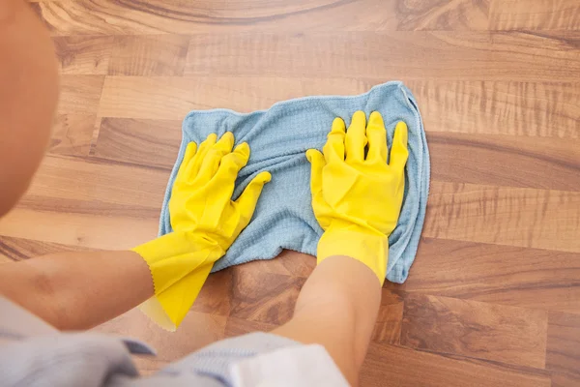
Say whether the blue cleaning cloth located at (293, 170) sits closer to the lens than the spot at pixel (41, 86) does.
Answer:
Nope
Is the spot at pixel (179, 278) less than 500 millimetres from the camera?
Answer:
Nope
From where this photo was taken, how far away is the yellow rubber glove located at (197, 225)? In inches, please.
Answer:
About 36.8 inches
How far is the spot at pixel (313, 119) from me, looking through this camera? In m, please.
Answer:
About 0.969 metres
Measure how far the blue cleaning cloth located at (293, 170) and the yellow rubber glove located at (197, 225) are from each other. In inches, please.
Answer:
About 5.8 inches
